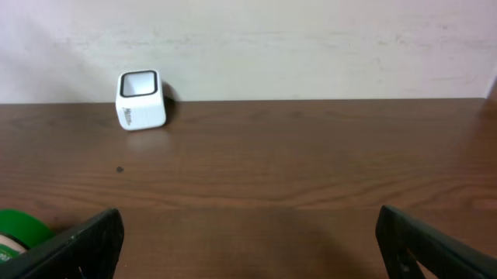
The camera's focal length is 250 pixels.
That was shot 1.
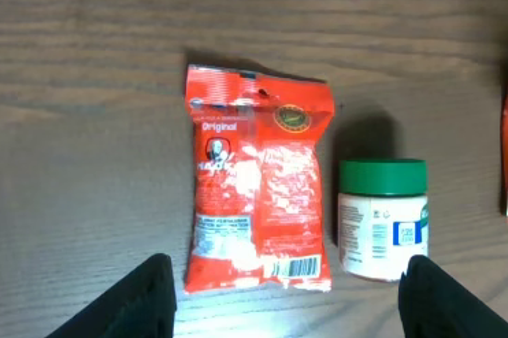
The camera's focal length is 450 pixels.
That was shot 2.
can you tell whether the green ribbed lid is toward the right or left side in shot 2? right
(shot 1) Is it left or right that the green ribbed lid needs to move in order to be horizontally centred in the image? right
